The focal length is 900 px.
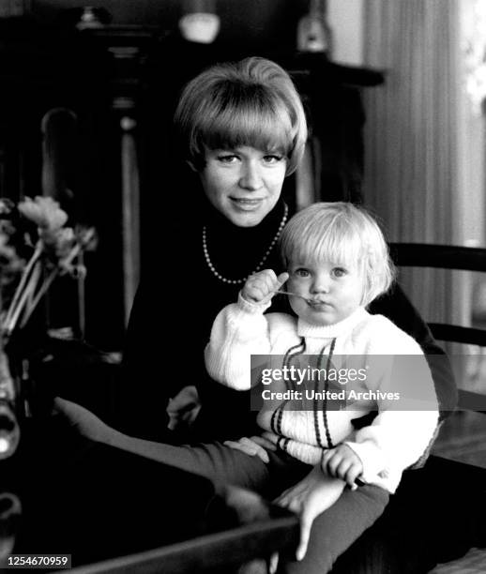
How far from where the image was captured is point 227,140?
4.96ft

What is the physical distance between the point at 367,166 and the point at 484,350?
91 centimetres

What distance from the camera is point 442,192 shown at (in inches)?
136

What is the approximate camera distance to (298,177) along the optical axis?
3119mm

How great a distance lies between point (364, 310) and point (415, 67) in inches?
91.7

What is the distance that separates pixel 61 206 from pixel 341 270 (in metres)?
1.45

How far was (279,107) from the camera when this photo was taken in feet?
4.97

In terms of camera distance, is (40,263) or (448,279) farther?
(448,279)

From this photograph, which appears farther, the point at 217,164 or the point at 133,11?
the point at 133,11

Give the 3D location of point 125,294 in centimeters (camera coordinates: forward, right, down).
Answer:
(274, -36, 2)

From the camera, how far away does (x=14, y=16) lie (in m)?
2.79

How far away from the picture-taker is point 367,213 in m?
1.44

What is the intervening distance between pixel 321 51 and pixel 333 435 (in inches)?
89.0

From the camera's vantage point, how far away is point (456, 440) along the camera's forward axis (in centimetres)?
324

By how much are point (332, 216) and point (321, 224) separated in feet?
0.08

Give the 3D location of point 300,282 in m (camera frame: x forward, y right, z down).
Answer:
(1.37, 0.09, -0.01)

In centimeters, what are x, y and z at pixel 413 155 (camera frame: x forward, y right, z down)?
(353, 67, -52)

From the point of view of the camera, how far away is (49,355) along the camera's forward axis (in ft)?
7.69

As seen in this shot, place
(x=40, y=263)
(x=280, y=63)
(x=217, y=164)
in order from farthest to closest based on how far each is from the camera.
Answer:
(x=280, y=63) → (x=217, y=164) → (x=40, y=263)

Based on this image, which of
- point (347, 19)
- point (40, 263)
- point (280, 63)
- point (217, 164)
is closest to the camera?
point (40, 263)

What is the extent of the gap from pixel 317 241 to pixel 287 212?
0.96 ft

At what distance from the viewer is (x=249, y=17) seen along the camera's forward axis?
3480 mm

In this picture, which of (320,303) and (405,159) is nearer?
(320,303)
